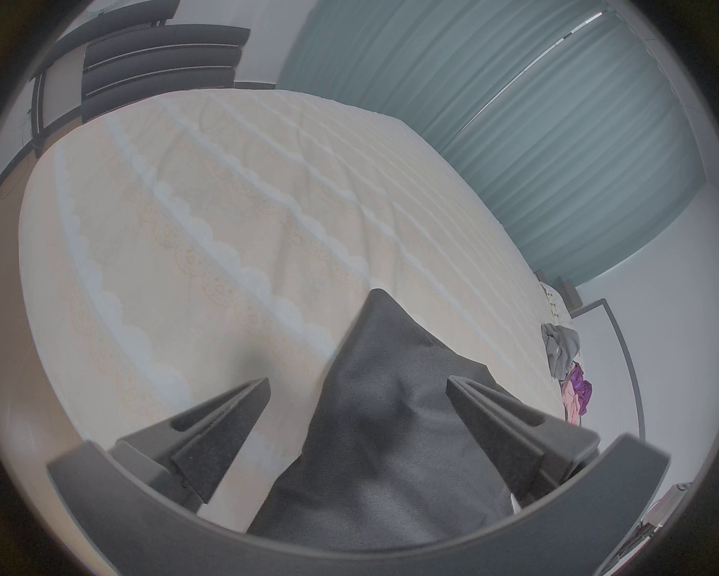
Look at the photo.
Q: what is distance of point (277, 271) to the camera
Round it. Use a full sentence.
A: Point (277, 271) is at a depth of 13 cm.
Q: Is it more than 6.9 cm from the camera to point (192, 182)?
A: yes
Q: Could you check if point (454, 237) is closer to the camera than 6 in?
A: no
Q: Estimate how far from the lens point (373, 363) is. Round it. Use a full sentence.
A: From the lens, point (373, 363) is about 13 cm away.
